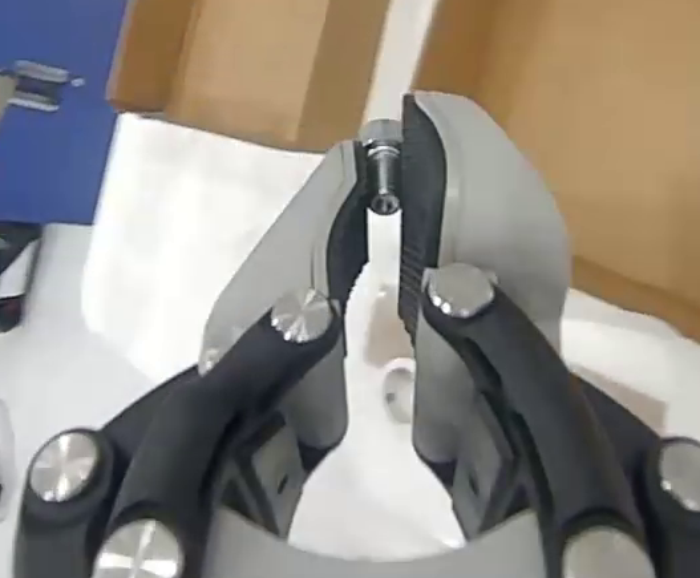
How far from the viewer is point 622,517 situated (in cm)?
6.9

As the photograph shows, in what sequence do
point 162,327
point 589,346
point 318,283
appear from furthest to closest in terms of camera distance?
point 162,327, point 589,346, point 318,283

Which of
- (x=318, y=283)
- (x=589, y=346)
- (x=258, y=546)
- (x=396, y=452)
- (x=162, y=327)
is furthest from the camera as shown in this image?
(x=162, y=327)

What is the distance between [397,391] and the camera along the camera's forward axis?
479 millimetres

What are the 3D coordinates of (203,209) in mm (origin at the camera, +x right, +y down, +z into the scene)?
(-139, -80, 653)

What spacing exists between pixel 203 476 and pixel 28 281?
3072 mm

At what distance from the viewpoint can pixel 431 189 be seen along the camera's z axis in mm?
110

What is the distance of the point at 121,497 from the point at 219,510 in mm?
11

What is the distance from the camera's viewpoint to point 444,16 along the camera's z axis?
38.3cm

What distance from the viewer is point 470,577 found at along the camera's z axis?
6.7 cm

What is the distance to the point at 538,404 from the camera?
3.09 inches

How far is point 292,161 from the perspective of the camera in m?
0.563

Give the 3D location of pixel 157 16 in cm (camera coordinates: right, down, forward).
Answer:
(-20.9, -30.0, 67.3)

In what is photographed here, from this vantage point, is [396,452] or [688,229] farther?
[396,452]

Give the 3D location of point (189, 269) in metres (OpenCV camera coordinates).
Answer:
(-0.154, -0.020, 0.665)

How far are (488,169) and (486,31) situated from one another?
14.01 inches

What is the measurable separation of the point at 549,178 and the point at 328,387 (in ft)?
1.113

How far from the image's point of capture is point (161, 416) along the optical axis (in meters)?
0.081

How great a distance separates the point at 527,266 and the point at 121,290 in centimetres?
70.6

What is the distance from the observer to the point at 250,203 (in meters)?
0.604

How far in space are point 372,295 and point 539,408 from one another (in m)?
0.423

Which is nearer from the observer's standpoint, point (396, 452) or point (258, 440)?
point (258, 440)

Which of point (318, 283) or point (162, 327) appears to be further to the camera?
point (162, 327)
